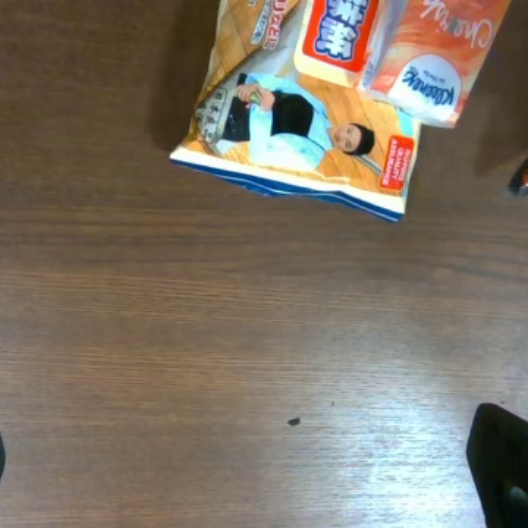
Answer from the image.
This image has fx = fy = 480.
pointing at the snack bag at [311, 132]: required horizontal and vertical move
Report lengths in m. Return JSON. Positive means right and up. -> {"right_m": 0.035, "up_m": 0.028}
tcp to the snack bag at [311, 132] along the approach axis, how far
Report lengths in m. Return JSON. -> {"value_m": 0.165}
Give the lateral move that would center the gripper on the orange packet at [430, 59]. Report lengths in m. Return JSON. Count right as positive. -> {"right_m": 0.092}
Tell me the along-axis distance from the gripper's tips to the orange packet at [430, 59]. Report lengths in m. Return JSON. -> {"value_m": 0.176}
